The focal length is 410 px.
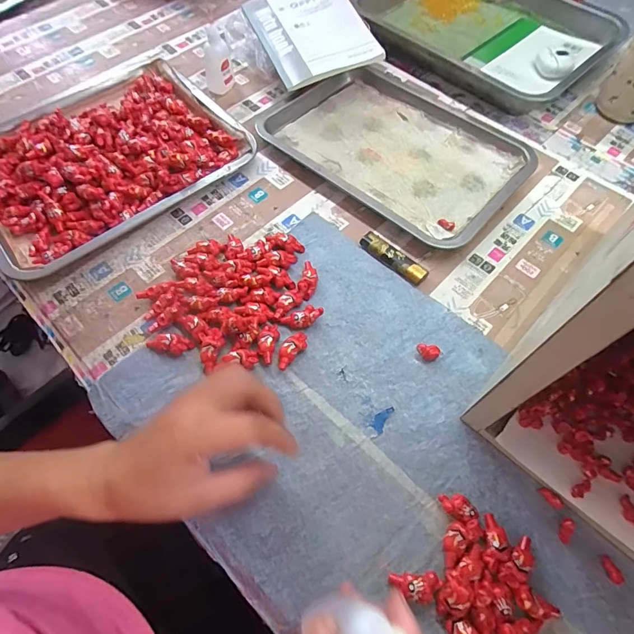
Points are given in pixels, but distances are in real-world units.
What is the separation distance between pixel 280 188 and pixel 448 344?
27.3cm

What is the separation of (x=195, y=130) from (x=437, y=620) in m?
0.563

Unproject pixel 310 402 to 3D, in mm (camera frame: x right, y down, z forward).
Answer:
(-6, 78, 367)

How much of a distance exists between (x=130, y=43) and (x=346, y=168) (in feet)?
1.465

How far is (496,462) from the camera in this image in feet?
1.127

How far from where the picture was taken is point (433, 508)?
1.070 feet

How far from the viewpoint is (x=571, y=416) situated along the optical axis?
33.9cm

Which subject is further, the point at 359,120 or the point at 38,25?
the point at 38,25

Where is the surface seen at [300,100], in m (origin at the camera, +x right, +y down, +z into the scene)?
(-0.022, -0.293, 0.552)

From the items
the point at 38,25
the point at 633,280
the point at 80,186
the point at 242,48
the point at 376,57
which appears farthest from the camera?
the point at 38,25

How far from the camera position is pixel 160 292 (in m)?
0.408

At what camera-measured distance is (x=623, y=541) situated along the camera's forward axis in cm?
30.0

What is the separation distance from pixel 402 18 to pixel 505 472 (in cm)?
69.0

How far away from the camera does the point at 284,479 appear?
1.102ft

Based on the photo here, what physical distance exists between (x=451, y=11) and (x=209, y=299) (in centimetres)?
64.8

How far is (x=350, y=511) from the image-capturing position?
325mm

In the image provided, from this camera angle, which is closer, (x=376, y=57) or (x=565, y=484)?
(x=565, y=484)

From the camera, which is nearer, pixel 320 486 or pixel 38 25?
pixel 320 486

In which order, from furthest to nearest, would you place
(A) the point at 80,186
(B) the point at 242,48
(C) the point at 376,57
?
(B) the point at 242,48 → (C) the point at 376,57 → (A) the point at 80,186

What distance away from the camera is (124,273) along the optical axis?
1.431 feet

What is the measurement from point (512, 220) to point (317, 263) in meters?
0.234

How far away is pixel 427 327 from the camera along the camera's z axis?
0.402m

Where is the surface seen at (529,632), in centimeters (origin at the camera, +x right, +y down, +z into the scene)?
(14.4, 21.4, 27.6)
